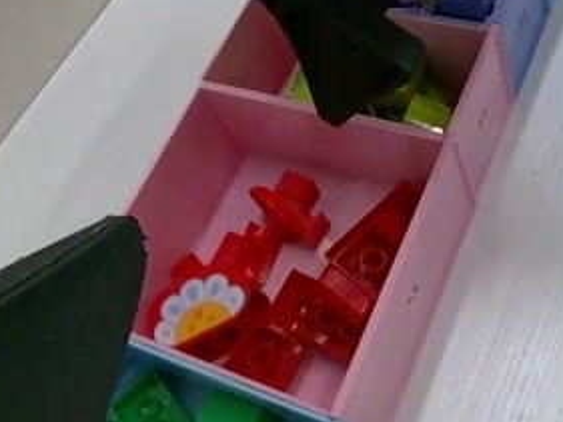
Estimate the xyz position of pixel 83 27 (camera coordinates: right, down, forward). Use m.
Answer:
(-0.155, -0.147, 0.641)

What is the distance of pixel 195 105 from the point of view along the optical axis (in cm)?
47.0

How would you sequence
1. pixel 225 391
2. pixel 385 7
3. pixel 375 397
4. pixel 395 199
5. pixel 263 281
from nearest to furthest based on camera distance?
pixel 385 7, pixel 375 397, pixel 225 391, pixel 395 199, pixel 263 281

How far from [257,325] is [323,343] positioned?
0.039 metres

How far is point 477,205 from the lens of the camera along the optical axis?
449 mm

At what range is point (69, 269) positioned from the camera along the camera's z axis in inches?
5.04

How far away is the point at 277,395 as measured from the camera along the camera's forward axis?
0.365m

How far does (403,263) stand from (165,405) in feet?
0.523

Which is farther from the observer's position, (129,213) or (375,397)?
(129,213)

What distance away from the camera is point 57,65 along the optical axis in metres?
0.633

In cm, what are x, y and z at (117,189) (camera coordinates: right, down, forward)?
(-10.9, -1.6, 55.5)

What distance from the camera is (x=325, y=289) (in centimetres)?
41.2

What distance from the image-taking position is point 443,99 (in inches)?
18.68

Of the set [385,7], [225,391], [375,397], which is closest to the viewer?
[385,7]

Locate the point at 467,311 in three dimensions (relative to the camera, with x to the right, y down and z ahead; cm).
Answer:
(10.2, 5.5, 42.2)

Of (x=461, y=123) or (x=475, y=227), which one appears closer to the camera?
(x=461, y=123)

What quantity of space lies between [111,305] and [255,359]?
29.1 centimetres

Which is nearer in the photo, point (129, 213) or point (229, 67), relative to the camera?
point (129, 213)

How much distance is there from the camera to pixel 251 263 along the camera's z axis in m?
0.471

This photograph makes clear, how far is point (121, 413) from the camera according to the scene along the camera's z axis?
0.454 meters

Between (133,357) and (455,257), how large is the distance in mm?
184

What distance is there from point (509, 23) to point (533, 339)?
17.6cm

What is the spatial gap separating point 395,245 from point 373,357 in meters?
0.070
